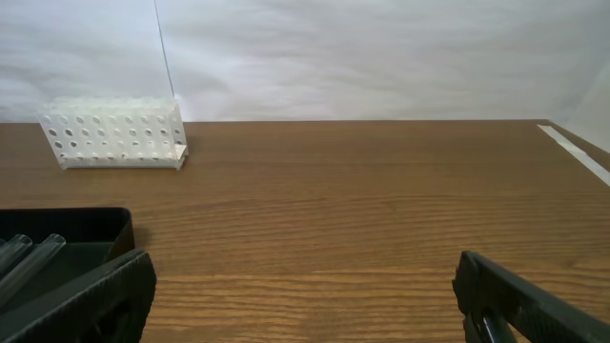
**Question:** Forward gap along the gripper's axis between gripper tips and the white rack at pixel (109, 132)?
Options: 59 centimeters | 15 centimeters | 30 centimeters | 117 centimeters
**Answer:** 30 centimeters

**Question:** Where is the white rack left-right relative to the gripper fingers, and how far?
Options: 29 centimeters to the right | 29 centimeters to the left
**Answer:** 29 centimeters to the left

